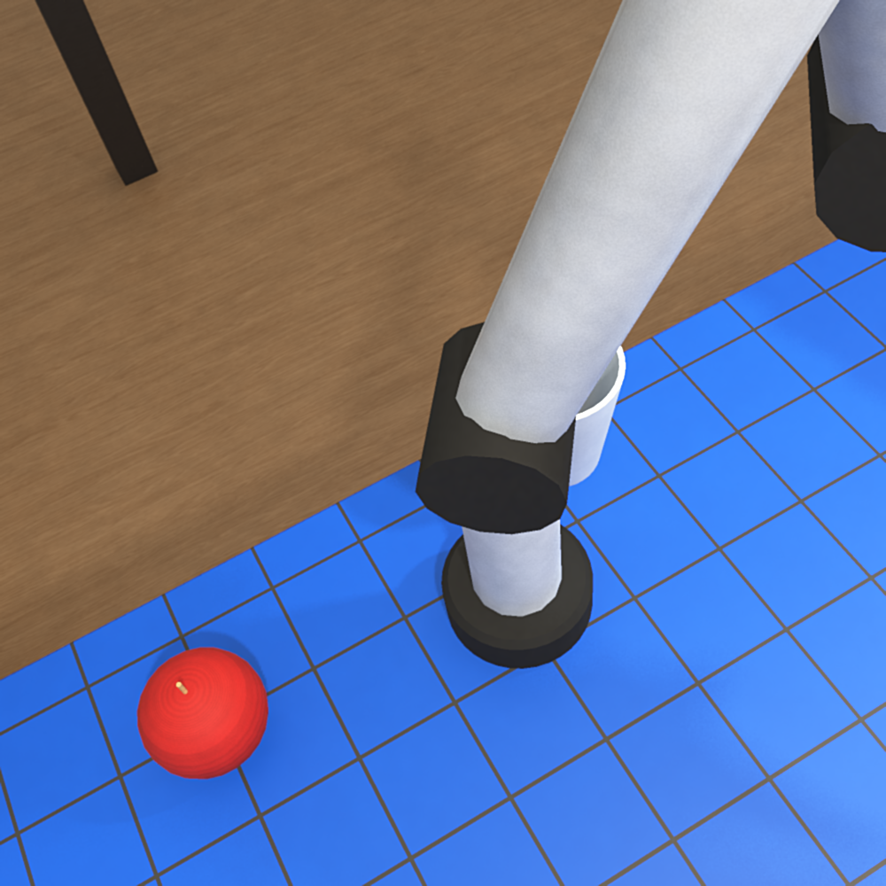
Farther one, the surface at (294, 61) or the surface at (846, 169)?
the surface at (294, 61)
Farther one, the surface at (580, 78) or the surface at (221, 754)?
the surface at (580, 78)
How far is the surface at (482, 576) from me, looking through this camera? Roughly is fine.
53 centimeters
